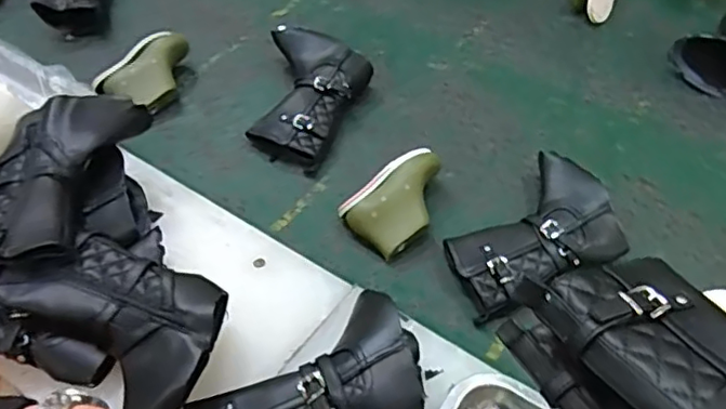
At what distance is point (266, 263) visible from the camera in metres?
0.642

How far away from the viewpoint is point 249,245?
2.137 feet

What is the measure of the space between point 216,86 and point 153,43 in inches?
3.72

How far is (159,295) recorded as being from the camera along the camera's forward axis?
535mm

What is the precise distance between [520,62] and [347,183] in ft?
1.080

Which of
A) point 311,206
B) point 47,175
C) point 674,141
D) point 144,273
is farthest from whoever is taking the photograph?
point 674,141

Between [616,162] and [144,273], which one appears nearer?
[144,273]

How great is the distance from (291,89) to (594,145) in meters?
0.395

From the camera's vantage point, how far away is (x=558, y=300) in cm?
33.8

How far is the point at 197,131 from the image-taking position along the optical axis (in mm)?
819

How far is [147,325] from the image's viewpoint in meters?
0.521

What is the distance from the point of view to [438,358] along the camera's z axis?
56.9 centimetres

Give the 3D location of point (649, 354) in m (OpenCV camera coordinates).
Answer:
(0.139, 0.073, 0.308)

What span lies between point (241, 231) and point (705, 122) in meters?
0.629

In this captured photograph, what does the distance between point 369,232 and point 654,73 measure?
20.38 inches

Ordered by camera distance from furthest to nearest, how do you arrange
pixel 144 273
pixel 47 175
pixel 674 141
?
pixel 674 141
pixel 47 175
pixel 144 273

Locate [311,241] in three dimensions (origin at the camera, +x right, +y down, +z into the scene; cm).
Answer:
(-5.6, 4.0, 70.1)

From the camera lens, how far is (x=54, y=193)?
23.47 inches

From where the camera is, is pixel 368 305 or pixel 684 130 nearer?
pixel 368 305

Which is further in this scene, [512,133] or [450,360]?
[512,133]

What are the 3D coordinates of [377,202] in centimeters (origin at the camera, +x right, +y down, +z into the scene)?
(1.5, -0.2, 69.6)

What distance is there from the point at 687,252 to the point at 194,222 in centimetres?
53.0

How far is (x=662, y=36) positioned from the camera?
965mm
